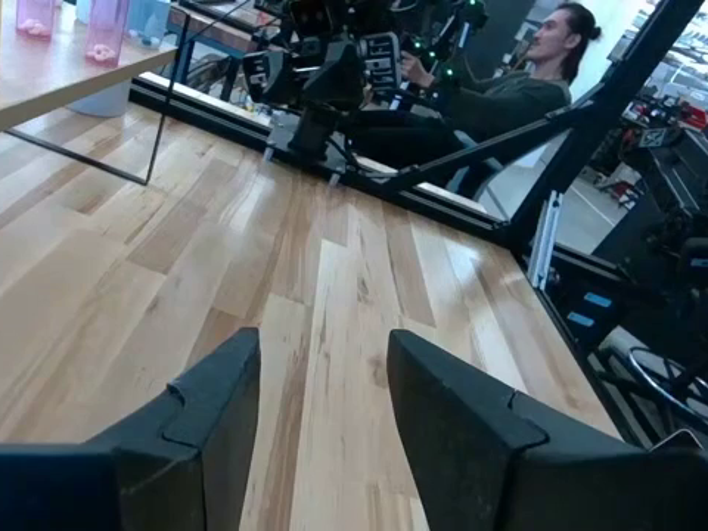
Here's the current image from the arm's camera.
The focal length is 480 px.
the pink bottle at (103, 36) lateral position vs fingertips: left by 13.6 centimetres
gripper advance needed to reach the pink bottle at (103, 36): 25.7 centimetres
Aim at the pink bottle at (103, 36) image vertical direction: up
